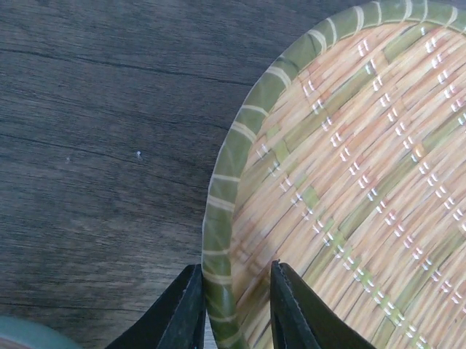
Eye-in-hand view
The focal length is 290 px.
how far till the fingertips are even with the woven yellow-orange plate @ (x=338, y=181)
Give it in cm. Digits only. 4.2
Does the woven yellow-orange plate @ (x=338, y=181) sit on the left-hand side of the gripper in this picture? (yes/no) No
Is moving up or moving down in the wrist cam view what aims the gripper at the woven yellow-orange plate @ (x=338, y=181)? up
